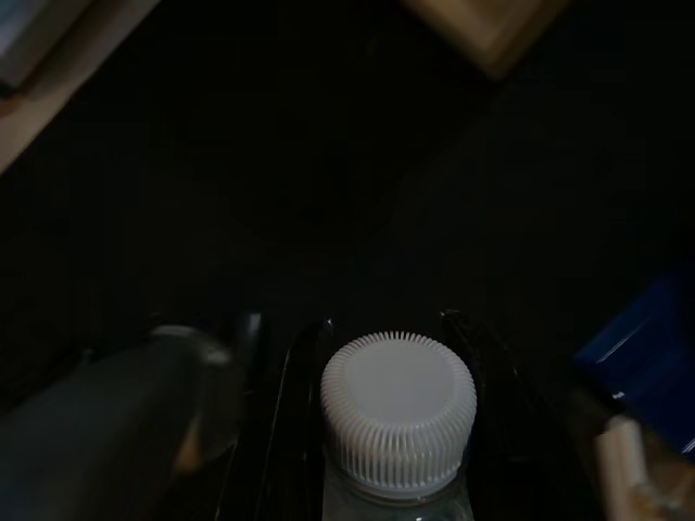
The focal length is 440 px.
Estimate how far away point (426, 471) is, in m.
0.067
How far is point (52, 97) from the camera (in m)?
0.650
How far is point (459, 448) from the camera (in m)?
0.066
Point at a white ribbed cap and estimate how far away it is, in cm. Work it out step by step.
Pixel: (396, 390)
Edges: (399, 332), (399, 498)
Apparent size = 498 - 332 = 166 px
True size ≈ 2.7 cm
Distance = focal length · true size / apparent size = 440 · 2.7 / 166 = 7.2 cm
